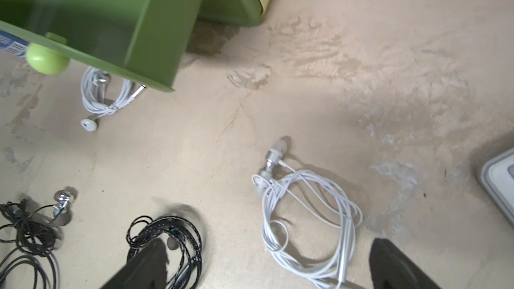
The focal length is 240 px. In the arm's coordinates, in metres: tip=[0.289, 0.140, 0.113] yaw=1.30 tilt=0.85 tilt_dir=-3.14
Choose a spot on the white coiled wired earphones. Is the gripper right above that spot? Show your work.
White coiled wired earphones: at (305, 224)
Spot straight below the gripper: (308, 233)
Offset right in the image ~ -0.003 m
Offset up in the image ~ 0.006 m
Image right, in the arm's axes = (cos(yaw), sin(yaw)) = (cos(1.30), sin(1.30)) = (0.267, 0.964)
Image up, in the arm's axes = (-sin(yaw), cos(yaw)) = (-0.964, 0.267)
Move = offset right * image right + offset up * image up = -0.003 * (0.267, 0.964) + 0.006 * (-0.964, 0.267) = (-0.007, -0.001) m
New position = tip + move = (0.289, 0.140) + (-0.007, -0.001) = (0.282, 0.139) m
Distance to move = sqrt((-0.007)**2 + (-0.001)**2) = 0.007 m
Lined up (within 0.02 m)? 0.007 < 0.02, so yes
